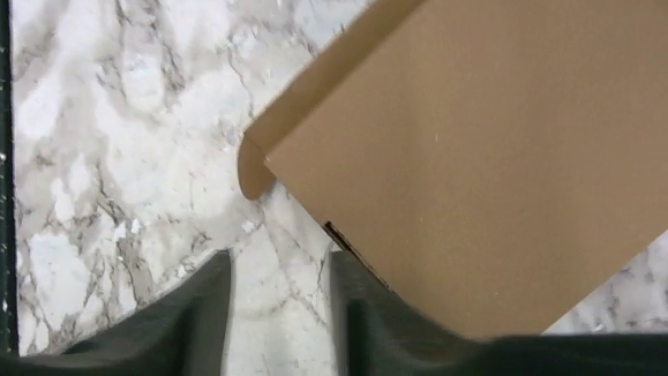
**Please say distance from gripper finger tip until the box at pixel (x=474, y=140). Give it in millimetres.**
I'd put it at 96 mm.

